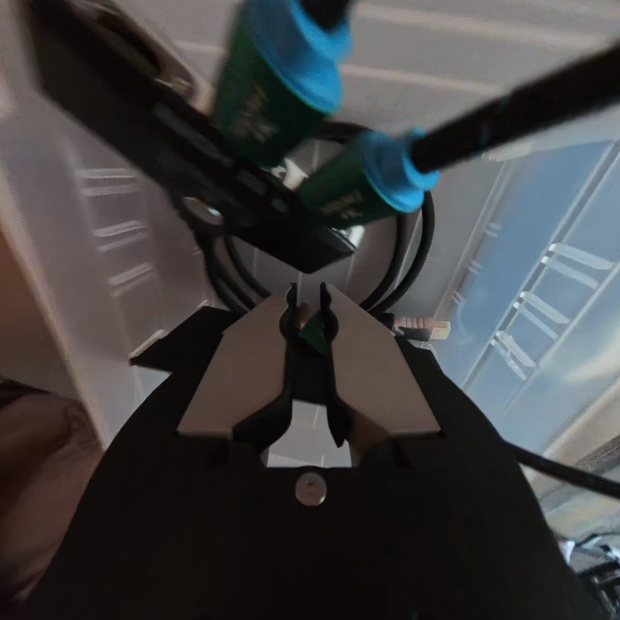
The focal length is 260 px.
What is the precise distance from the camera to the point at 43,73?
6.6 centimetres

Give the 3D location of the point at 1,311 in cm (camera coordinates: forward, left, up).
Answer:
(25.4, 30.2, -0.2)

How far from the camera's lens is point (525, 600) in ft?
0.124

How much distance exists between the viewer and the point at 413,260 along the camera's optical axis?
0.542 feet

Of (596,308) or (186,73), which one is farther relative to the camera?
(596,308)

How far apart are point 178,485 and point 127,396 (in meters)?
0.133

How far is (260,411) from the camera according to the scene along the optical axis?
6.8cm

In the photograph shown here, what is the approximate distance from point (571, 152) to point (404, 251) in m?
0.083

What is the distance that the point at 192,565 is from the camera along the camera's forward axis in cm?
4.1

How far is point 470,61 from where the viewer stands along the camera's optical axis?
62 mm

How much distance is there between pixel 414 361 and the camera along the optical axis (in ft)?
0.277

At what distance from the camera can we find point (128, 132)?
0.244 ft

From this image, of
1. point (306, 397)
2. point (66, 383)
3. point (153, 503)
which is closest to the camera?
point (153, 503)

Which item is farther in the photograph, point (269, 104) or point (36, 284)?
point (36, 284)

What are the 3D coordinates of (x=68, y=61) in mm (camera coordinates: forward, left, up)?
(61, 57, 58)

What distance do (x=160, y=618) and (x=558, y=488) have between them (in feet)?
6.921

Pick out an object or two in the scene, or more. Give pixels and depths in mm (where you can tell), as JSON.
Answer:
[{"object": "black HDMI switch", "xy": [214, 174], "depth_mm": 79}, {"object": "gold-tipped connector", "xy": [422, 327], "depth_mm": 177}, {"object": "loose green plug", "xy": [313, 332], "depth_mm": 158}, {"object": "clear plastic bin", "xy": [536, 268]}]

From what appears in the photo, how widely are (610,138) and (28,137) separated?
0.650 feet
